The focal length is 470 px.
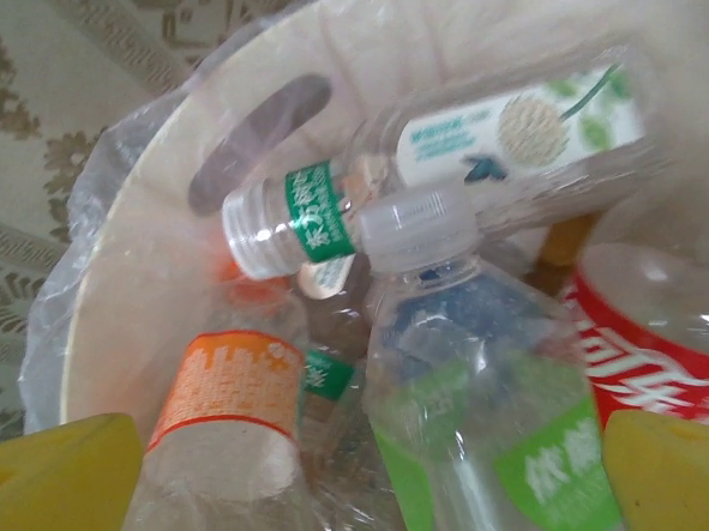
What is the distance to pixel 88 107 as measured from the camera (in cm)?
16.7

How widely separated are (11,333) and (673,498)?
0.825 feet

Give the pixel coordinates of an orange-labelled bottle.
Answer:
[221,394]

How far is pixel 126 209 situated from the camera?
0.566 ft

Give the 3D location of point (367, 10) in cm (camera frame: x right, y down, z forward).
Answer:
(0.5, -9.9, 17.9)

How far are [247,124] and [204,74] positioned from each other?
0.024 metres

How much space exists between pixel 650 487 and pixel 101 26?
0.189 meters

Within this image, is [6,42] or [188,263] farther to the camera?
[188,263]

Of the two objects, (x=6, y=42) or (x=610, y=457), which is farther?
(x=6, y=42)

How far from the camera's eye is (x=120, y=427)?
89mm

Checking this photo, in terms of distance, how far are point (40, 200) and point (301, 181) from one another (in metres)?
0.100

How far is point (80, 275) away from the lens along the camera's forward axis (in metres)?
0.164

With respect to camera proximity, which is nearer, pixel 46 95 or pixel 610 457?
pixel 610 457

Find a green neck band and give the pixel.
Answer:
(318, 212)

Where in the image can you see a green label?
(563,476)

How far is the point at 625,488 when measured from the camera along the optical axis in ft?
0.263

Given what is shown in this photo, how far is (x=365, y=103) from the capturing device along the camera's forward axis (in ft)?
0.653

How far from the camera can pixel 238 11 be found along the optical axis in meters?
0.178

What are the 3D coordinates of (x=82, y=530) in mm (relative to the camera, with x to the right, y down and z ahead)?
(-45, 44, 77)

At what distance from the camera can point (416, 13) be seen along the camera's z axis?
0.171m
